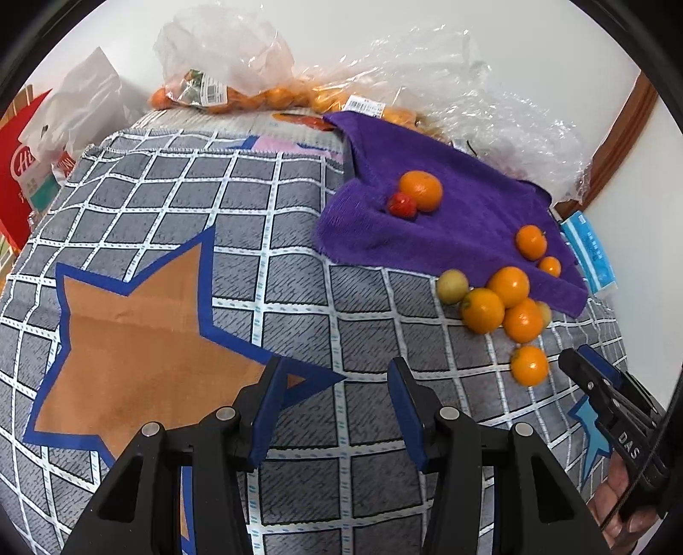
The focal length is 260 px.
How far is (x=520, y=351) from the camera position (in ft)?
0.528

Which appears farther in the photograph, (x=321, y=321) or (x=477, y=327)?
(x=477, y=327)

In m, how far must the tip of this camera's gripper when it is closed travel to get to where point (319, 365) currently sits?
0.009

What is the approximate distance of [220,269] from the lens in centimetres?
14.3

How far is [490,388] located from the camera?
15.1 centimetres

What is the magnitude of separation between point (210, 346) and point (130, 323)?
0.166ft

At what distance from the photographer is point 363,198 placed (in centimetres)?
15.6

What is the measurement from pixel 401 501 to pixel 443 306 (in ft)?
0.435

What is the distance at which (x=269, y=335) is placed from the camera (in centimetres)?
13.2

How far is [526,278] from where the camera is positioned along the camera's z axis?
16.5cm

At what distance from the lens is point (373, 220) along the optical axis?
15.2cm

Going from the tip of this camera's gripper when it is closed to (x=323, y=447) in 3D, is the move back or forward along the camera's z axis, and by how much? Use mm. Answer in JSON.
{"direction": "back", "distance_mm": 24}

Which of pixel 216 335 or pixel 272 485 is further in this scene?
pixel 216 335

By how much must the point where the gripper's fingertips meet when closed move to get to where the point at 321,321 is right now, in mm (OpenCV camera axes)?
(-8, -21, 13)

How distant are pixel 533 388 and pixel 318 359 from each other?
181mm

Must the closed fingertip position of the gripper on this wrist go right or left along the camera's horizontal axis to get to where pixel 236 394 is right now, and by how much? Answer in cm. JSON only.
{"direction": "left", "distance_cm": 4.7}

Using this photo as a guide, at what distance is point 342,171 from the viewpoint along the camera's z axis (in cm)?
23.7

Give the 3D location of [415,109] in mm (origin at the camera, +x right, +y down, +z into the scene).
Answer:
(120, -282, 311)

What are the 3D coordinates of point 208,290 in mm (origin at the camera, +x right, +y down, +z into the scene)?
(-72, -3, 134)

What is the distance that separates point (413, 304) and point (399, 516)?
0.131m

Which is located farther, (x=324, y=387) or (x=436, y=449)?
(x=324, y=387)

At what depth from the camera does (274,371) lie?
0.323 ft

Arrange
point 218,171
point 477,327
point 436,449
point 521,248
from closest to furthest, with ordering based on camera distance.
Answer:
point 436,449 → point 477,327 → point 218,171 → point 521,248

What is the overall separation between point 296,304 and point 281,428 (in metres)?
0.067

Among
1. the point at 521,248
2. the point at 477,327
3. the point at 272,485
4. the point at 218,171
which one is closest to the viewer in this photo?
the point at 272,485

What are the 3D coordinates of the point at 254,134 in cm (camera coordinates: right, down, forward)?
(-9.0, -17.8, 23.8)

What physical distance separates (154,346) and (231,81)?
0.295 m
